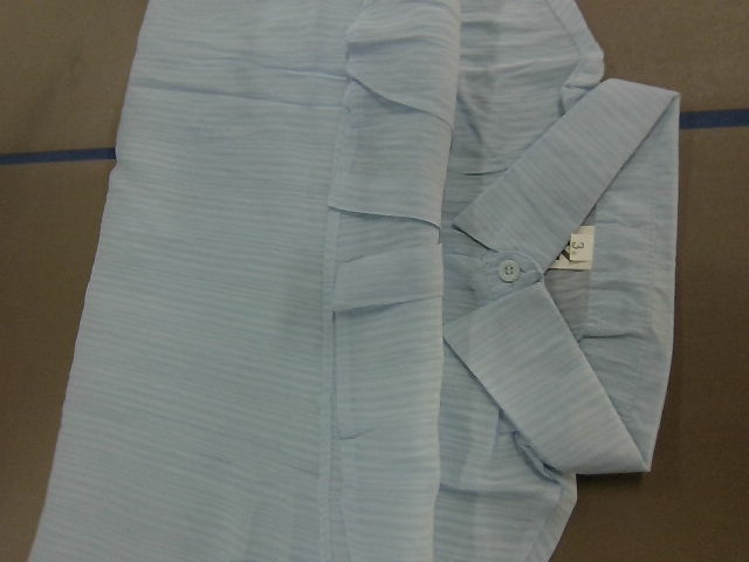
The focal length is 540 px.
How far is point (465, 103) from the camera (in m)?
0.34
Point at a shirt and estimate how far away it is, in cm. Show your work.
Location: (336, 360)
Endpoints: (90, 281), (672, 281)
Size in the image = 672 − 90 = 582 px
True size ≈ 38.6 cm
Depth = focal length × true size / size in the image = 540 × 38.6 / 582 = 35.8 cm
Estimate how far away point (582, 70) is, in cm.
31.4
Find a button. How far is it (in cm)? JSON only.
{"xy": [508, 268], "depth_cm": 30.7}
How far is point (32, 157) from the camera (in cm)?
44.9
